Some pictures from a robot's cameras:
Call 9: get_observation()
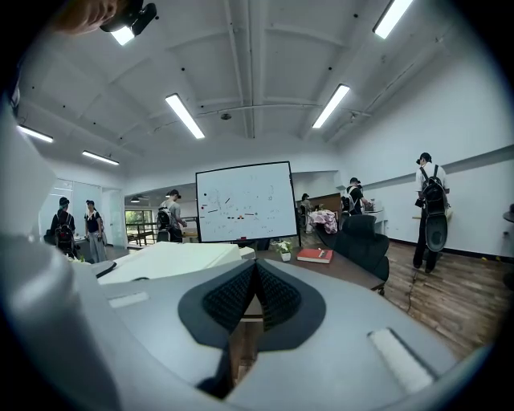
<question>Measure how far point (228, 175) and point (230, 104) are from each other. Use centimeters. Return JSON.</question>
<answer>{"estimate_cm": 221}</answer>
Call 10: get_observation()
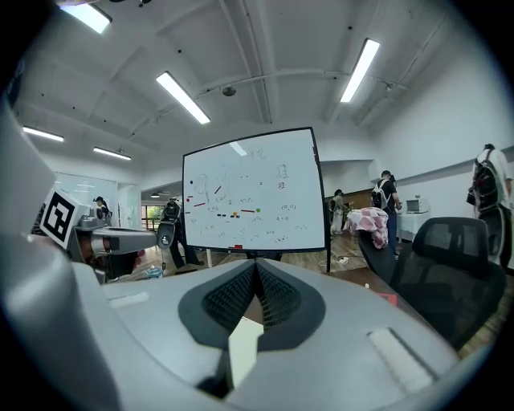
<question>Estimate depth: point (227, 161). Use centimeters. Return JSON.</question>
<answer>{"estimate_cm": 97}</answer>
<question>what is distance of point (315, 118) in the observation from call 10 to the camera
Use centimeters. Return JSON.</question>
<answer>{"estimate_cm": 282}</answer>
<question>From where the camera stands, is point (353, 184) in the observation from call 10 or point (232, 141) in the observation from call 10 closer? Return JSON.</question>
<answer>{"estimate": "point (232, 141) in the observation from call 10"}</answer>
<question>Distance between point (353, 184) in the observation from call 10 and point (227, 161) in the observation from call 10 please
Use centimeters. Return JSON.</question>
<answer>{"estimate_cm": 394}</answer>
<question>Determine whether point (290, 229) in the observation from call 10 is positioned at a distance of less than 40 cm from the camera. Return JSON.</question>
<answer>{"estimate": false}</answer>
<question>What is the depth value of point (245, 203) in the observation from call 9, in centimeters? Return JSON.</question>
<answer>{"estimate_cm": 144}</answer>
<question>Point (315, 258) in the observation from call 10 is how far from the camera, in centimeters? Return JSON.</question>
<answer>{"estimate_cm": 226}</answer>
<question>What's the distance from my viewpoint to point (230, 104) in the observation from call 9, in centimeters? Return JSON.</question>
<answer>{"estimate_cm": 240}</answer>
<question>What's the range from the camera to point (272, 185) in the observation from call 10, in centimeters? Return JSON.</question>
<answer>{"estimate_cm": 87}</answer>
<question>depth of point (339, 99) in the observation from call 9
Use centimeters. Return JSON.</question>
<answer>{"estimate_cm": 148}</answer>
